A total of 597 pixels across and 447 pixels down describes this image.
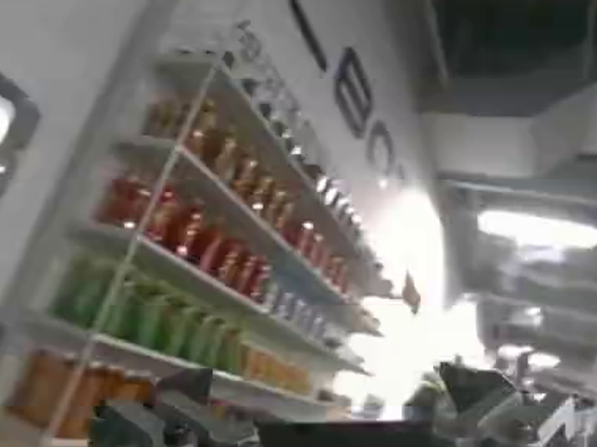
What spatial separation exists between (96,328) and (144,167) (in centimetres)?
58.0

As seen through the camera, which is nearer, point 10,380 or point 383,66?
point 10,380

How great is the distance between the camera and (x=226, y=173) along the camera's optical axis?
2092 millimetres

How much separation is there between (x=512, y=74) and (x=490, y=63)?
248 mm

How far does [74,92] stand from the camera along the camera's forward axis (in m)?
1.736

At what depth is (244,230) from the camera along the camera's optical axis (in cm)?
230.9

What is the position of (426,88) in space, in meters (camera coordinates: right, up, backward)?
(1.176, 1.232, -4.852)

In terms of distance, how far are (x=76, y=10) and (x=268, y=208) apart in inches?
44.29

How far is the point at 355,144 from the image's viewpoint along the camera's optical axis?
3749mm

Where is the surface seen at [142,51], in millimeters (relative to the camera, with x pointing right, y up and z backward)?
(-552, 608, -1889)

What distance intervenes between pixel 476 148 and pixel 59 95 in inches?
162.73

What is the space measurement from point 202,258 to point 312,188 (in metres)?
0.686

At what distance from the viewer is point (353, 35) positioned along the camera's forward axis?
3.392 meters

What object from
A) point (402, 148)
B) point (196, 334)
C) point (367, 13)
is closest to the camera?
point (196, 334)

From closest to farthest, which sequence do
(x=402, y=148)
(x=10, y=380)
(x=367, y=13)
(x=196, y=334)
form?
(x=10, y=380) < (x=196, y=334) < (x=367, y=13) < (x=402, y=148)

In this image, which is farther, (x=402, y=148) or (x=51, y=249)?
(x=402, y=148)

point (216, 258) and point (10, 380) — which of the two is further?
point (216, 258)

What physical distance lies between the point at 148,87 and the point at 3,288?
859mm

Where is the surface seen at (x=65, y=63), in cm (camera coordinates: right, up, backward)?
(-74.0, 50.5, -169.0)

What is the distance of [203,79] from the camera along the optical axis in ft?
5.998

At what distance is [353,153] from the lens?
3.760 m

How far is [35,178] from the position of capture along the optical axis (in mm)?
1674

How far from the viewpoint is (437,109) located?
4725 millimetres
